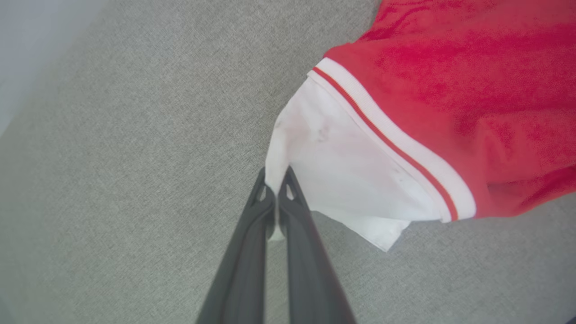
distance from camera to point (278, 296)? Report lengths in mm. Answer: 163 millimetres
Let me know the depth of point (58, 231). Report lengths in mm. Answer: 203 millimetres
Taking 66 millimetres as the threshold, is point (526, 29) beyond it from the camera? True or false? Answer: true
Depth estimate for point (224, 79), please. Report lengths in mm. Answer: 175 millimetres
